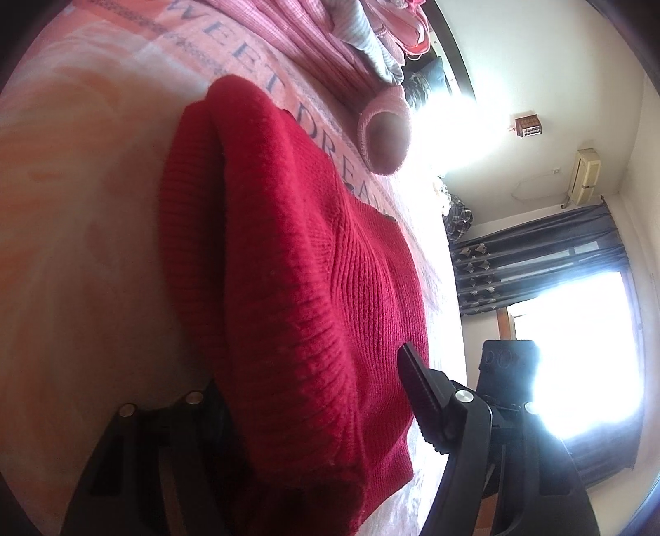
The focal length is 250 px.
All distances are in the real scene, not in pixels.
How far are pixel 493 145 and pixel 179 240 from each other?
2432 mm

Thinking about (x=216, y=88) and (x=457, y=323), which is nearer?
(x=216, y=88)

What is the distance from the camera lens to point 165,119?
86 mm

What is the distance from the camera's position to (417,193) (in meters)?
0.695

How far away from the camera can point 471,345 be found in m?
2.423

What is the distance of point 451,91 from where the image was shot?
1203 mm

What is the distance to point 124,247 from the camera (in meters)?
0.070

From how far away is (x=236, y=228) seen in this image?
7.6cm

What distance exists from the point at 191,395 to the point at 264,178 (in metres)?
0.080

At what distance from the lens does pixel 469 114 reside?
1372 mm

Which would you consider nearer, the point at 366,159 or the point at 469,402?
the point at 469,402

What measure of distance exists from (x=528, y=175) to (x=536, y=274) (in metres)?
1.076

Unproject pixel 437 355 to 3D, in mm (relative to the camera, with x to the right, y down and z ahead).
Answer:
(225, 157, 478)

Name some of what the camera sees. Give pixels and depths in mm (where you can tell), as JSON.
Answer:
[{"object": "red knit sweater", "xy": [289, 255], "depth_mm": 75}, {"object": "pink blanket", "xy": [82, 206]}]

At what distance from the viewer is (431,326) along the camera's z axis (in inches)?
18.15

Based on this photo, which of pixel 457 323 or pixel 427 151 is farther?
pixel 427 151

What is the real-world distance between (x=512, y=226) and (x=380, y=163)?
3.080m

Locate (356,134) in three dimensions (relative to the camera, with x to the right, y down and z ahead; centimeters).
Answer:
(3.9, -21.5, 32.7)
